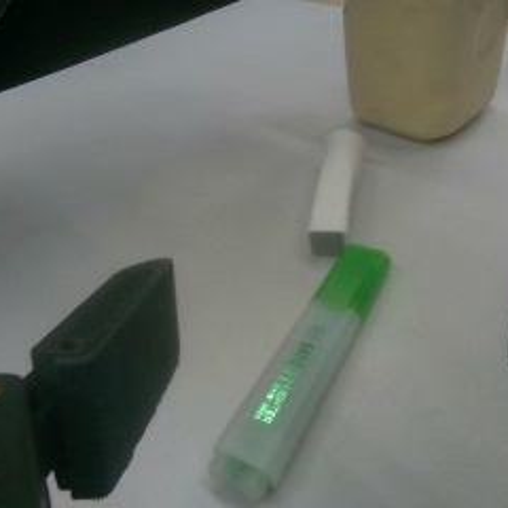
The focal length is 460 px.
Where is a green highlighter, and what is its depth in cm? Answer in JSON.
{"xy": [261, 439], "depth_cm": 15.4}
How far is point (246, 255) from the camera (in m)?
0.248
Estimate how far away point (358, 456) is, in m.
0.163
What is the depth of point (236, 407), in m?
0.183
